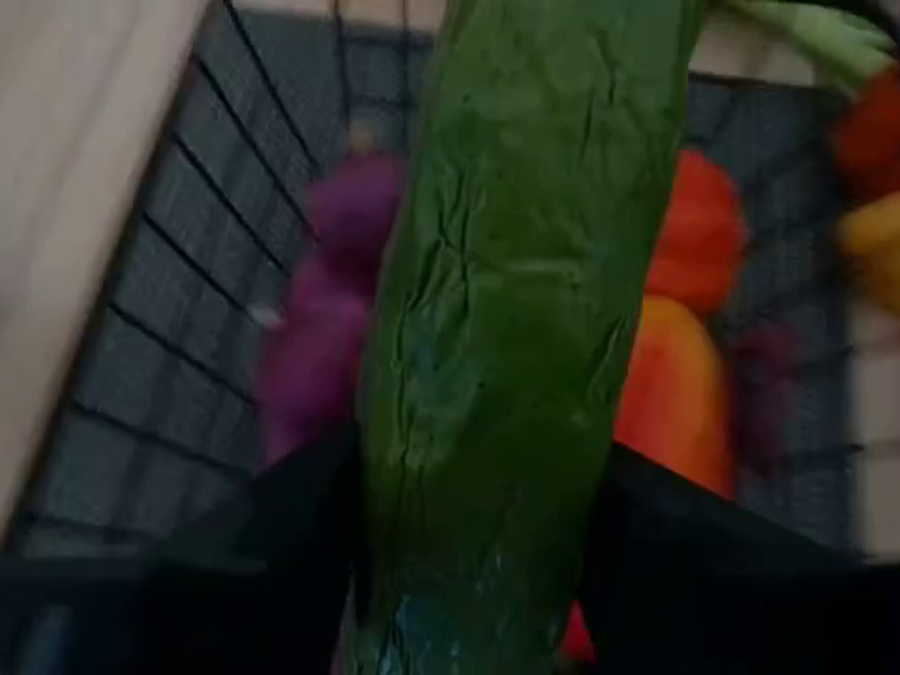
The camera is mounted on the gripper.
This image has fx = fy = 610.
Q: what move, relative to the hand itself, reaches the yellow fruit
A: 19.6 centimetres right, 0.8 centimetres up and 16.4 centimetres forward, relative to the hand.
